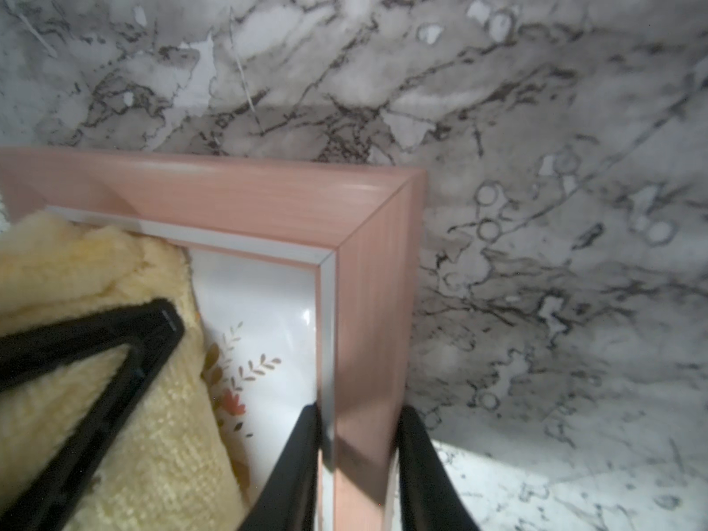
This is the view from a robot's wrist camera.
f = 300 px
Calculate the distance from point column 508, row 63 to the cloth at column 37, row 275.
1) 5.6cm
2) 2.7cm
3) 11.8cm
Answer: 3)
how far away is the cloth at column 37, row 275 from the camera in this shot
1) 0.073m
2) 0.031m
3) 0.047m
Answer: 1)
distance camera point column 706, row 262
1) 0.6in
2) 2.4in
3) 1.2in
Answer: 2)
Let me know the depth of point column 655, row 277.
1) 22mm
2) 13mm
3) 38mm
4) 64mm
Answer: 4)
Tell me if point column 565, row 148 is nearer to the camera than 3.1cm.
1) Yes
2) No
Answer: 2)
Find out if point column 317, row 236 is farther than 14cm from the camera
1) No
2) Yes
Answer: 1)
